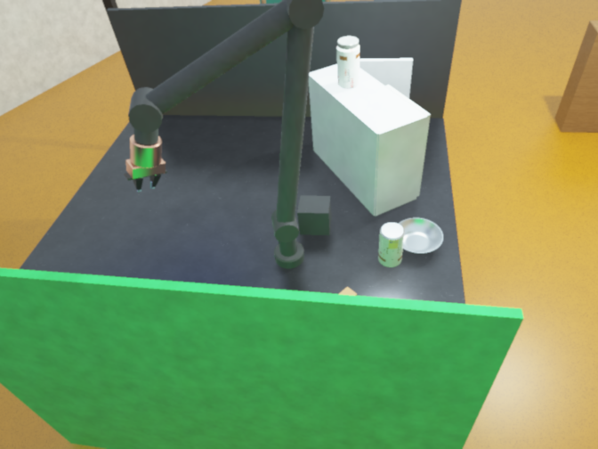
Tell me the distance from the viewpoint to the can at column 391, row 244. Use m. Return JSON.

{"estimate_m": 1.23}

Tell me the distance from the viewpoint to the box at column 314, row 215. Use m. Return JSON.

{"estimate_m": 1.36}

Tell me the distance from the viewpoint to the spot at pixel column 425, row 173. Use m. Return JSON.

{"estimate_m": 1.58}

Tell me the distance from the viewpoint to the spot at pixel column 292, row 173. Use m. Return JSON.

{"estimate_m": 1.11}

